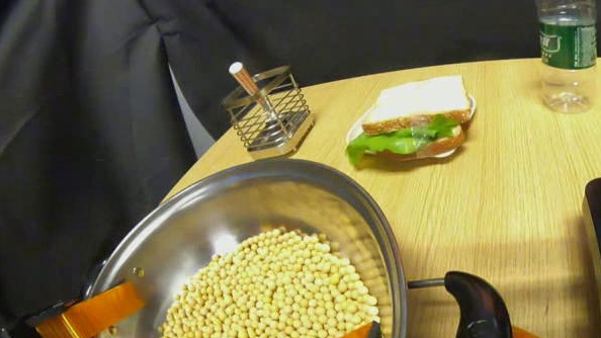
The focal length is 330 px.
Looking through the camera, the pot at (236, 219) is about twelve inches away.
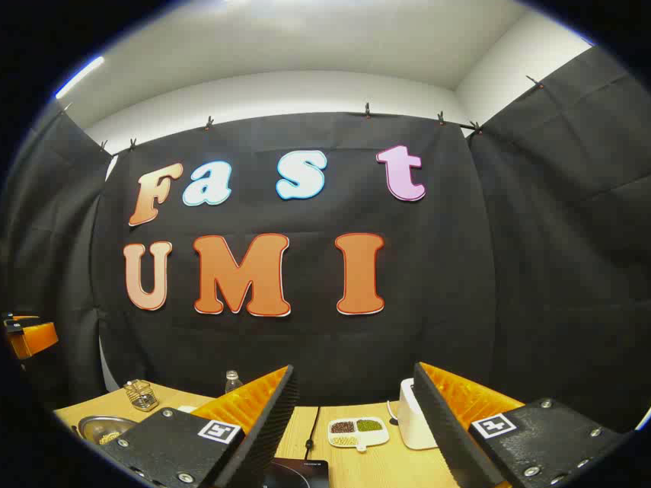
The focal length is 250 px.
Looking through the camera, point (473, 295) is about twenty-nine inches away.
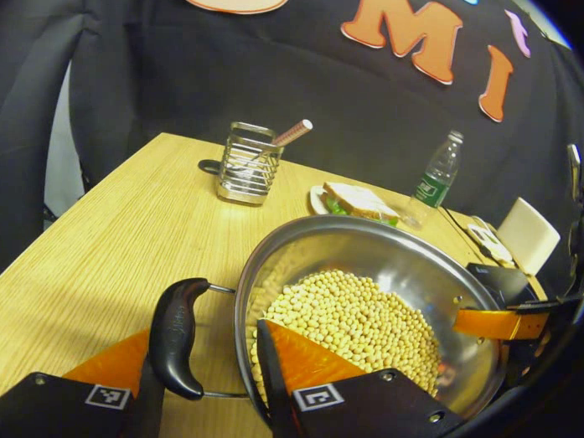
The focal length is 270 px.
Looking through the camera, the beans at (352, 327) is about nine inches away.
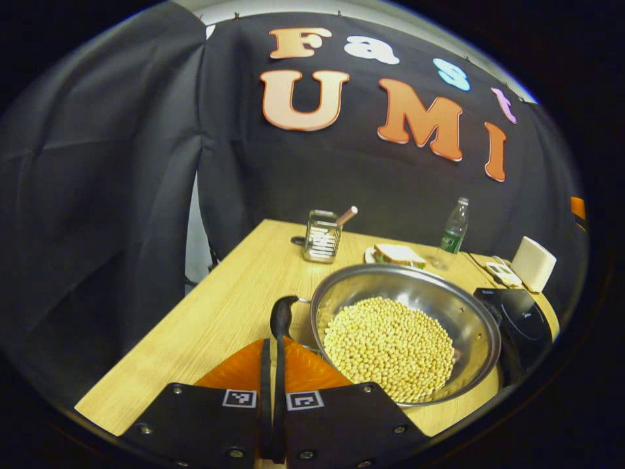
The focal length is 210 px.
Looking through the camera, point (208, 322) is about nine inches away.
